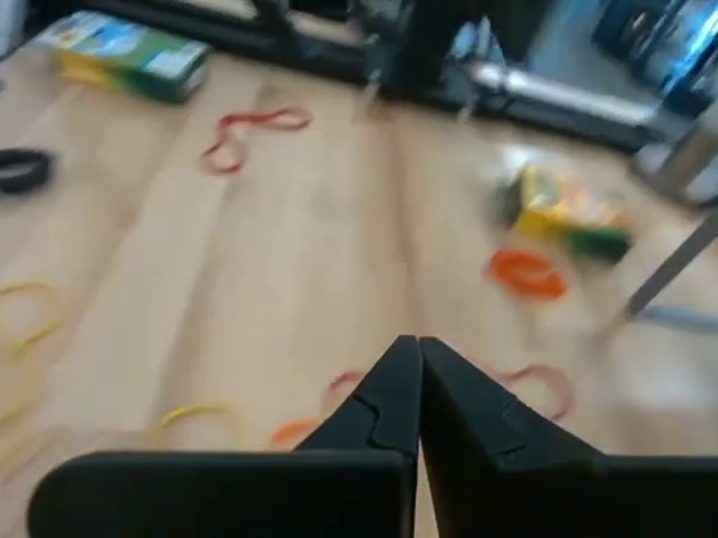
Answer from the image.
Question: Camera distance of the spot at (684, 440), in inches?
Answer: 11.2

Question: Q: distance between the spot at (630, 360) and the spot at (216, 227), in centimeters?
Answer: 29.4

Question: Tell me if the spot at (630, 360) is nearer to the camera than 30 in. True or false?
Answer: true

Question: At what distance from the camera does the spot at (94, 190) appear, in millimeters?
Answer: 318

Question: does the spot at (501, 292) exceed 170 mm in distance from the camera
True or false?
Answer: true

